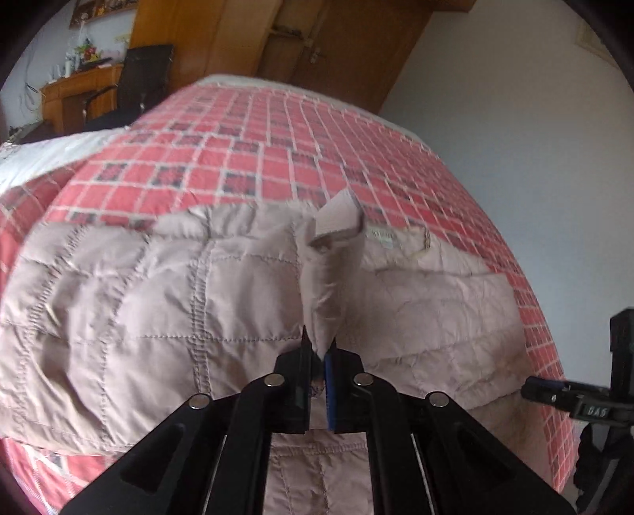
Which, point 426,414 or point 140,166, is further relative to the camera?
point 140,166

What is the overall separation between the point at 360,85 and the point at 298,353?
8.490 feet

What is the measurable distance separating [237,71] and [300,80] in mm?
715

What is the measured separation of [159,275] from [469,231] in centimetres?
55.2

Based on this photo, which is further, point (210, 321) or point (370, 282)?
point (370, 282)

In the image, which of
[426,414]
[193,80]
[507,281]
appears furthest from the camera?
[193,80]

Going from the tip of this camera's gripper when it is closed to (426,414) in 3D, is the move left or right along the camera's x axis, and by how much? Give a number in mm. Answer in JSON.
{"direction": "right", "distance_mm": 36}

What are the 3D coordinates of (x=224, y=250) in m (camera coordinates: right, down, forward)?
(-0.074, -0.015, 0.181)

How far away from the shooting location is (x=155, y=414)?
96 mm

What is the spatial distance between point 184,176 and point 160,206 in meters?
0.061

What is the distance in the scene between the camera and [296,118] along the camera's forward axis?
48.6 cm

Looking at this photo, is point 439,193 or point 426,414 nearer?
point 426,414

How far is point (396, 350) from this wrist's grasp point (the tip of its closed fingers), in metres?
0.082

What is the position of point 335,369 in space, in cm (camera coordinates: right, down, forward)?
(0.7, 3.9, 8.9)

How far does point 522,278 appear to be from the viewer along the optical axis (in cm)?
46.8

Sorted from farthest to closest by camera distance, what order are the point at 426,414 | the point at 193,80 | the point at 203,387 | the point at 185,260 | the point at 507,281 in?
1. the point at 193,80
2. the point at 507,281
3. the point at 185,260
4. the point at 203,387
5. the point at 426,414

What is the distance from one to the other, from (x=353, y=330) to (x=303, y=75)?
2404 millimetres

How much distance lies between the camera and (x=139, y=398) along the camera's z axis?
9.7cm

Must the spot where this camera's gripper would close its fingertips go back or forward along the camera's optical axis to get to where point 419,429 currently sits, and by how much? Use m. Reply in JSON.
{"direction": "back", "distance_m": 0.067}

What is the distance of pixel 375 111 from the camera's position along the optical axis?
6.877ft

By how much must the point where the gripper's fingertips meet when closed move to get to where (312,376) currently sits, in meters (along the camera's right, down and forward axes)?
(-0.002, 0.007, -0.042)

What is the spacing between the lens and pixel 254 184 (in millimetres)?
279

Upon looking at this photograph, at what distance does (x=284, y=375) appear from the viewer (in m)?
0.085

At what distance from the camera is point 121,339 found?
0.375 ft

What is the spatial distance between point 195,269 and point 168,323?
0.157 ft

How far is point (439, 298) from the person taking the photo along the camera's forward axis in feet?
0.755

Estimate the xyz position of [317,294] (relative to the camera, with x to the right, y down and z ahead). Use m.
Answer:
(0.000, 0.010, 0.100)
